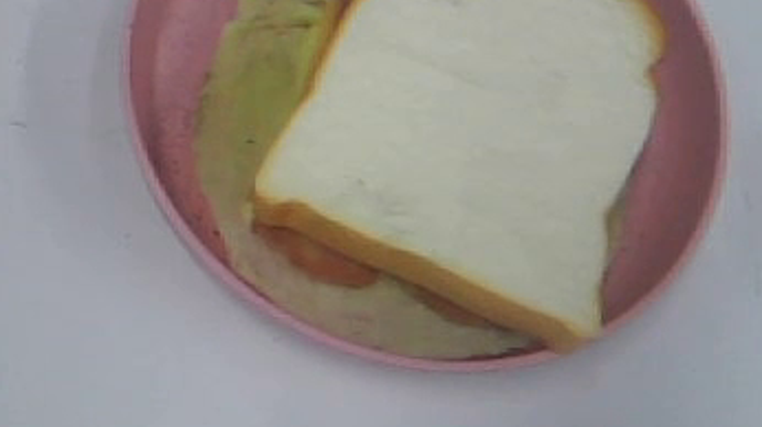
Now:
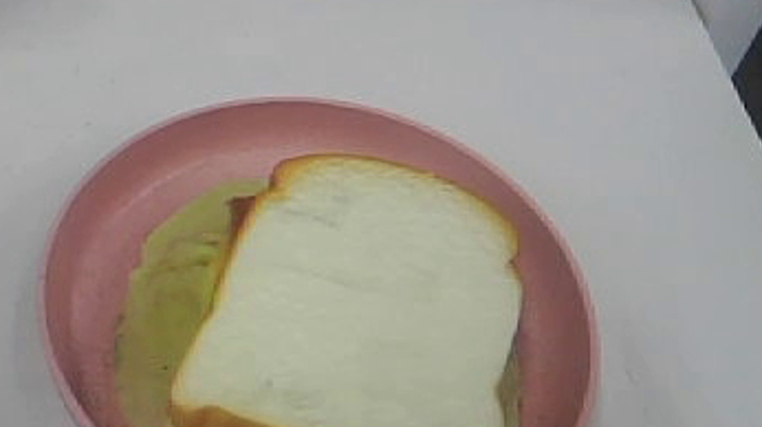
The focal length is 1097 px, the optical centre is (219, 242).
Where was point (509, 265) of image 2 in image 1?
[649, 72]
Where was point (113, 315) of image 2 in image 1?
[200, 70]
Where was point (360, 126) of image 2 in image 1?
out of view
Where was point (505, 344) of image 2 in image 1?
[626, 167]
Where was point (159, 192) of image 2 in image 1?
out of view
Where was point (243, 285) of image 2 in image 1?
[347, 65]
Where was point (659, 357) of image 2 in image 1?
out of view
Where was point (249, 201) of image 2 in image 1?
out of view
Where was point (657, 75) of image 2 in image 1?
out of view
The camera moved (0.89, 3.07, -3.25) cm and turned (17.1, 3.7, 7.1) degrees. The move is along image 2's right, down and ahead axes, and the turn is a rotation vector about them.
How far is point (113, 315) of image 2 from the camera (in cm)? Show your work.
In image 1: (200, 70)
Lens distortion: small
Corrected for the turn = (200, 70) rotated by (-17.1, -3.7, -7.1) degrees = (128, 407)
Disparity in y = 407 - 315 = 92 px
Pixels from centre = 407 - 242 = 165 px
Depth = (focal length * move down - pixels from centre * move ahead) / disparity = (1097 * 3.07 - 165 * (-3.25)) / 92 = (3367.79 - (-536.25)) / 92 = 3904.04 / 92 = 42.4 cm
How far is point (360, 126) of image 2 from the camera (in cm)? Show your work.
In image 1: out of view, so can't triangulate
Depth by eye ~ 47.7 cm
